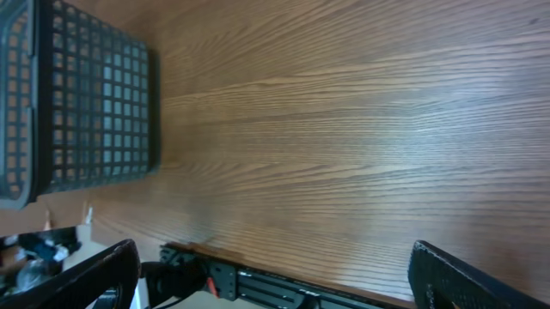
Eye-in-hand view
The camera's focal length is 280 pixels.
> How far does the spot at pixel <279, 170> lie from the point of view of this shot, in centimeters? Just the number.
51.9
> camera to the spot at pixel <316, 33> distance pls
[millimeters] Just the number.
487
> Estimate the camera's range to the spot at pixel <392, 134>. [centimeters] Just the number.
41.3
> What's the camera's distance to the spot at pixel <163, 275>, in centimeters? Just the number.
49.7
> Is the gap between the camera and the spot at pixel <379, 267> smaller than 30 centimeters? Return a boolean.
False
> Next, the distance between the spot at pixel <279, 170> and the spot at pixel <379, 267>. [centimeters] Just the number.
22.7
